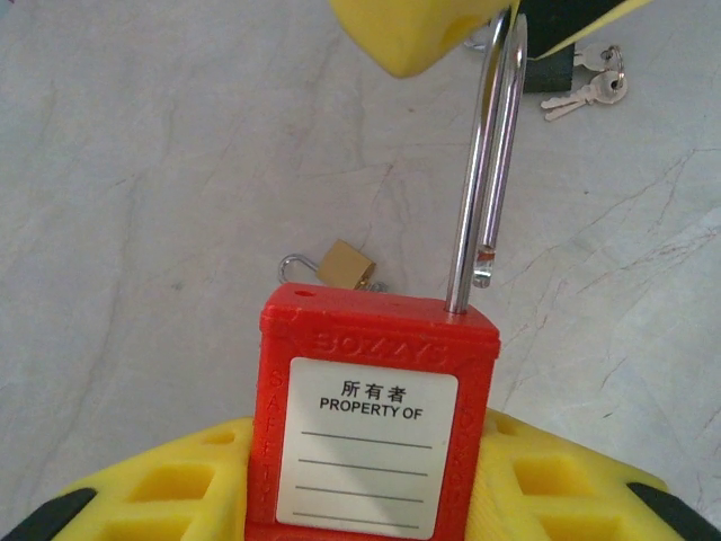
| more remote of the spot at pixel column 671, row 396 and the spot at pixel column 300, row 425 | The spot at pixel column 671, row 396 |
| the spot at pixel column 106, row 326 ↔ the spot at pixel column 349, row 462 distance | 10.8 in |
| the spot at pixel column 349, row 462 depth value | 2.8 in |
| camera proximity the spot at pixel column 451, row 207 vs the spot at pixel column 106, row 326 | The spot at pixel column 451, row 207 |
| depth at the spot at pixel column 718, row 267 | 7.4 in |
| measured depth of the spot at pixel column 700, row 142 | 7.9 in |
